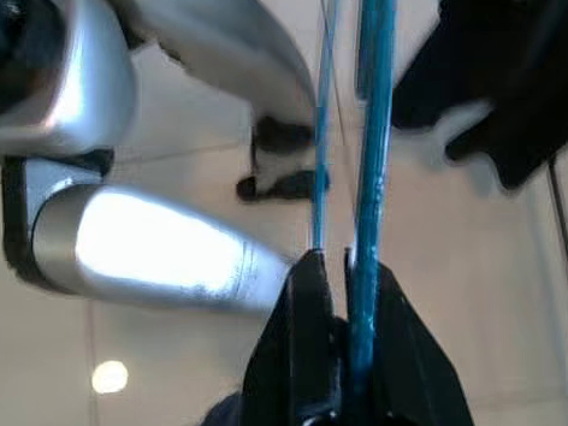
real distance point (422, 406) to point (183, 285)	29.6cm
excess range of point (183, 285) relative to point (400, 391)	27.9cm
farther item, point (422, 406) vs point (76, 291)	point (76, 291)
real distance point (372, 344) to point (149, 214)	27.4cm
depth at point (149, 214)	32.7cm
